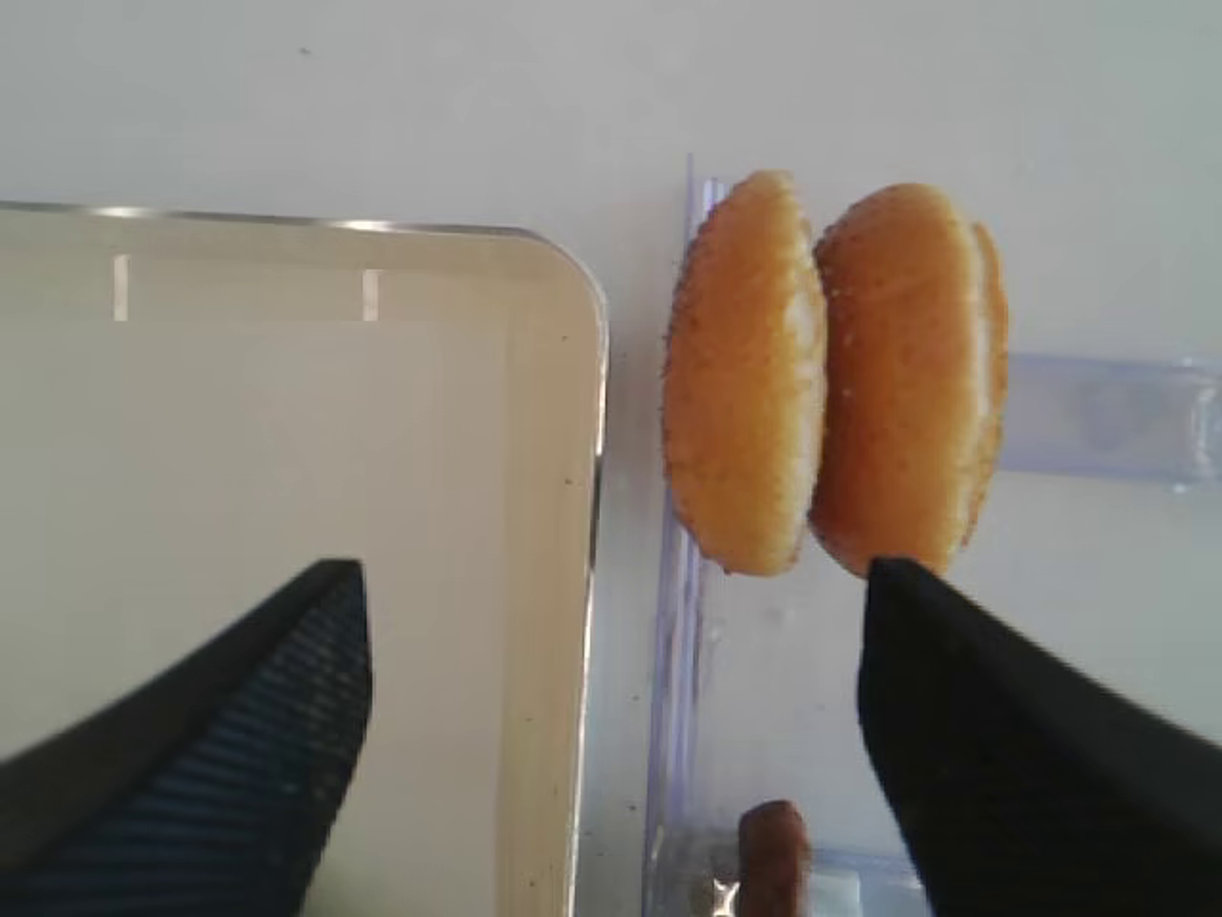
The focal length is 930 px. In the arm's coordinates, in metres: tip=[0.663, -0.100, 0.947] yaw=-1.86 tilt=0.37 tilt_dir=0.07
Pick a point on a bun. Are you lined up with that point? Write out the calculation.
Bun: pixel (745, 390)
Going straight down, the gripper lands at: (681, 497)
Gap right in the image: about 0.017 m
Gap up in the image: about 0.030 m
Image right, in the arm's axes = (cos(yaw), sin(yaw)) = (cos(-1.86), sin(-1.86)) = (-0.285, -0.958)
Image up, in the arm's axes = (-sin(yaw), cos(yaw)) = (0.958, -0.285)
Move = gap right * image right + gap up * image up = 0.017 * (-0.285, -0.958) + 0.030 * (0.958, -0.285) = (0.024, -0.025) m
Target = tip + move = (0.663, -0.100) + (0.024, -0.025) = (0.687, -0.125) m
Length of the move = sqrt(0.024^2 + (-0.025)^2) = 0.035 m
Lined up (within 0.02 m)? 0.035 >= 0.02, so no
